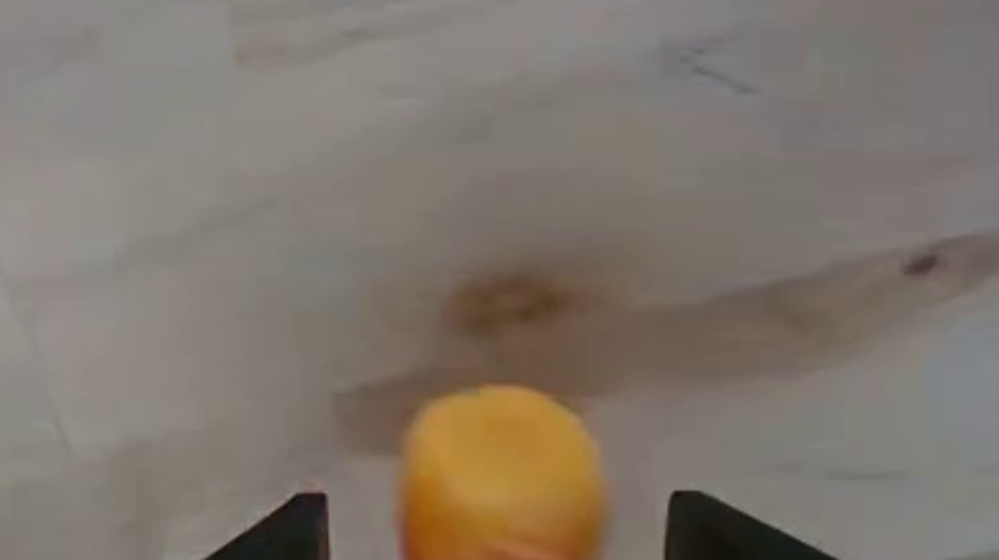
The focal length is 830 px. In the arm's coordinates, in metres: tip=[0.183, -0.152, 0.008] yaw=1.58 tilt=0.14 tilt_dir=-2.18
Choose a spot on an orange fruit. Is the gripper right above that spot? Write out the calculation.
Orange fruit: pixel (502, 502)
Going straight down, the gripper lands at: (494, 520)
Error right in the picture ≈ 0.001 m
Error up in the picture ≈ 0.006 m
Picture right, in the arm's axes = (cos(yaw), sin(yaw)) = (cos(1.58), sin(1.58)) = (-0.009, 1.000)
Picture up, in the arm's axes = (-sin(yaw), cos(yaw)) = (-1.000, -0.009)
Move = error right × picture right + error up × picture up = 0.001 × (-0.009, 1.000) + 0.006 × (-1.000, -0.009) = (-0.006, 0.001) m
New position = tip + move = (0.183, -0.152) + (-0.006, 0.001) = (0.177, -0.151) m
Length of the move = √((-0.006)² + 0.001²) = 0.006 m
Lined up (within 0.02 m)? 0.006 < 0.02, so yes
